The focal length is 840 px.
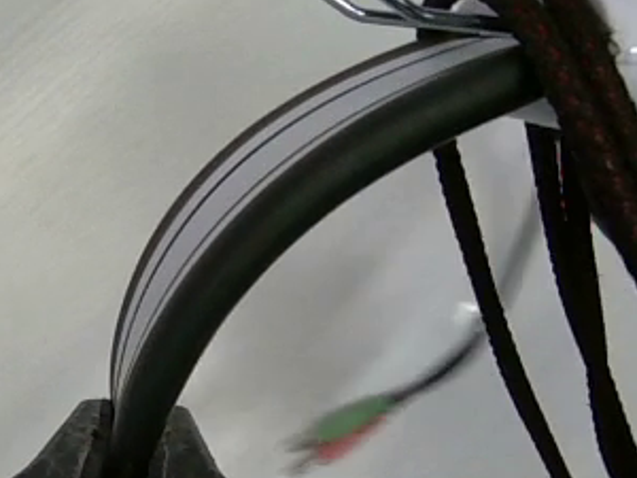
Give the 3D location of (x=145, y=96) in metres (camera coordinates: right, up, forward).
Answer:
(-0.068, 0.056, 0.331)

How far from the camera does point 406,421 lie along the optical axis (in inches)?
14.56

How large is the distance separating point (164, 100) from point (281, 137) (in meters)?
0.24

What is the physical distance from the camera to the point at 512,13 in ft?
0.34

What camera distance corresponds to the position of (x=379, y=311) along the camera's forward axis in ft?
1.20

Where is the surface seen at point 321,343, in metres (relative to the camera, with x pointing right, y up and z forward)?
(0.001, -0.044, 0.356)

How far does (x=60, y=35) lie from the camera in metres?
0.32

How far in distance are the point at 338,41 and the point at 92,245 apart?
0.431 ft

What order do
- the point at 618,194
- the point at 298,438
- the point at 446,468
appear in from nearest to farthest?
1. the point at 618,194
2. the point at 298,438
3. the point at 446,468

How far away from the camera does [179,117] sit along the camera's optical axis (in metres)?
0.34

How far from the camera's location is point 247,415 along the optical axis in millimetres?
345

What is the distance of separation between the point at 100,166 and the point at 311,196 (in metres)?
0.24

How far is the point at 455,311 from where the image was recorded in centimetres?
37.8

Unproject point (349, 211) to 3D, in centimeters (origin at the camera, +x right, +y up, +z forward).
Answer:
(1.2, 1.1, 36.1)

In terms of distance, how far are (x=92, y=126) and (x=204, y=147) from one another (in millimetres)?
46

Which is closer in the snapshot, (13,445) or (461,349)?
(13,445)

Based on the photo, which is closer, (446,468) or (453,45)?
(453,45)

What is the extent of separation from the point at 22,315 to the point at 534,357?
22.6cm

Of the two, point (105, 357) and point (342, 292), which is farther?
point (342, 292)

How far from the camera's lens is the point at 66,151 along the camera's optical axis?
32.0 centimetres

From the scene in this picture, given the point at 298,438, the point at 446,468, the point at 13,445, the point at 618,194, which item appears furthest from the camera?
the point at 446,468

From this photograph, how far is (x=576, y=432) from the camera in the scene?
39.9 cm

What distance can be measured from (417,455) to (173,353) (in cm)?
29.2
